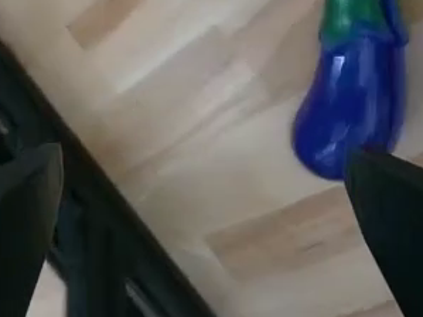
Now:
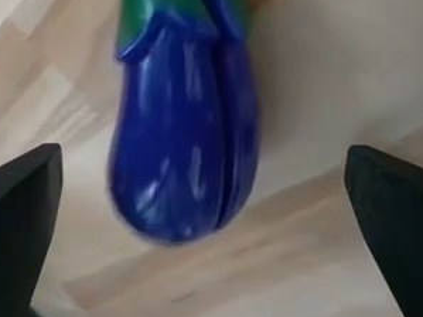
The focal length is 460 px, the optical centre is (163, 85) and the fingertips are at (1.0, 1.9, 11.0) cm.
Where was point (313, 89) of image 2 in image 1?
out of view
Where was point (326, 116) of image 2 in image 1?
out of view
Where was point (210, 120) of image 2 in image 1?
[381, 98]
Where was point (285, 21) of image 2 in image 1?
out of view
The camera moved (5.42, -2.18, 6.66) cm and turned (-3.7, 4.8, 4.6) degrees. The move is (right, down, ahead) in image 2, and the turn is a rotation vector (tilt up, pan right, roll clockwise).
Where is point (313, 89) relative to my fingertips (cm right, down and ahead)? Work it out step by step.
Same point in image 1: out of view, so can't triangulate
Depth ≈ 12.5 cm
Right of the camera = (x − centre x) × depth / focal length = (313 − 163) × 12.5 / 460 = 4.1 cm
Down from the camera = (y − centre y) × depth / focal length = (89 − 85) × 12.5 / 460 = 0.1 cm
Offset = (right, down, depth) − fingertips = (4.1, 0.1, 12.5) − (1.0, 1.9, 11.0) = (3.1, -1.8, 1.5) cm
Between the fingers? no
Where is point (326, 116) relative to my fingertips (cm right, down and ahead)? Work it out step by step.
Same point in image 1: out of view, so can't triangulate
Depth ≈ 12.7 cm
Right of the camera = (x − centre x) × depth / focal length = (326 − 163) × 12.7 / 460 = 4.5 cm
Down from the camera = (y − centre y) × depth / focal length = (116 − 85) × 12.7 / 460 = 0.9 cm
Offset = (right, down, depth) − fingertips = (4.5, 0.9, 12.7) − (1.0, 1.9, 11.0) = (3.5, -1.0, 1.7) cm
Between the fingers? no
